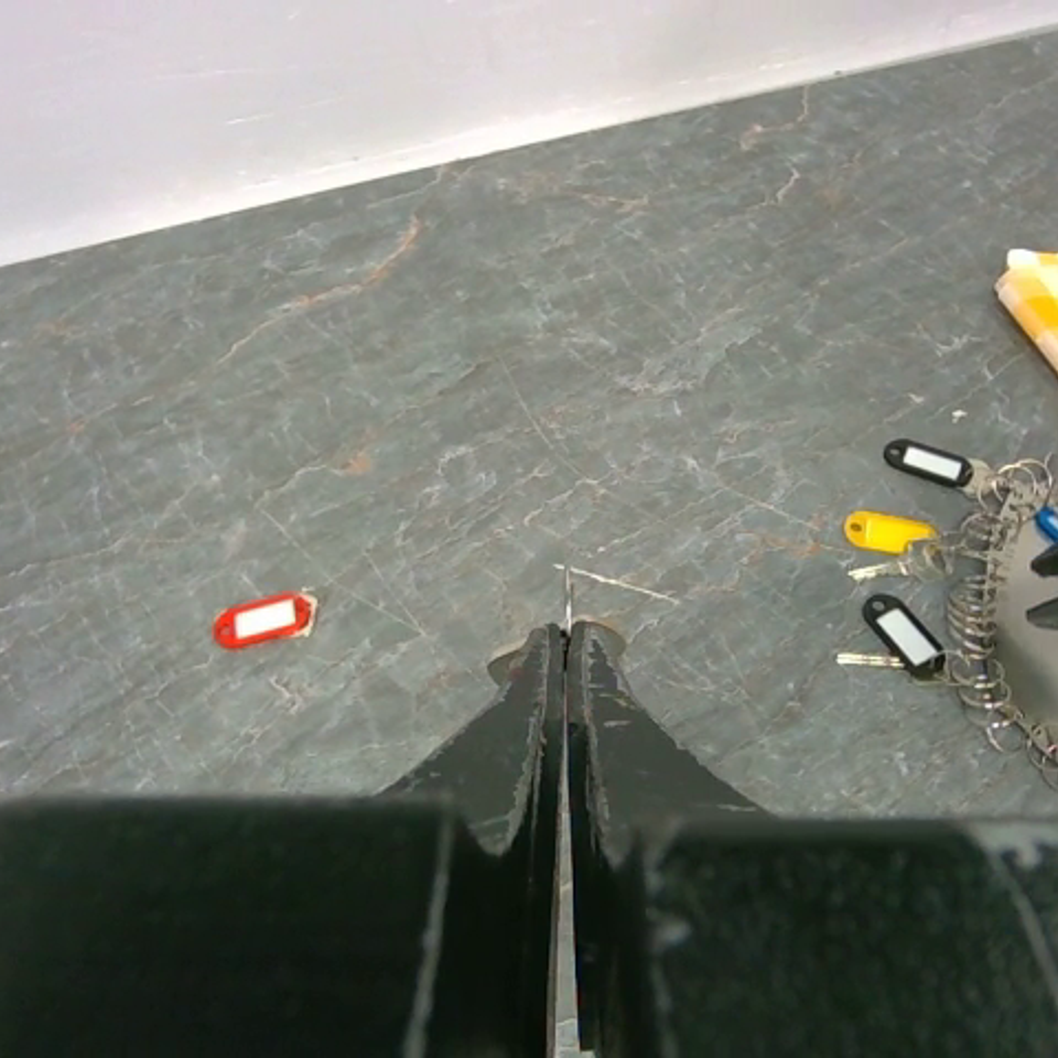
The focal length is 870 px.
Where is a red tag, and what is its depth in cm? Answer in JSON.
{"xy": [270, 622], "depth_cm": 43.6}
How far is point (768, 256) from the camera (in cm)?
58.1
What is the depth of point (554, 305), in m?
0.562
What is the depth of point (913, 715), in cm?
40.3
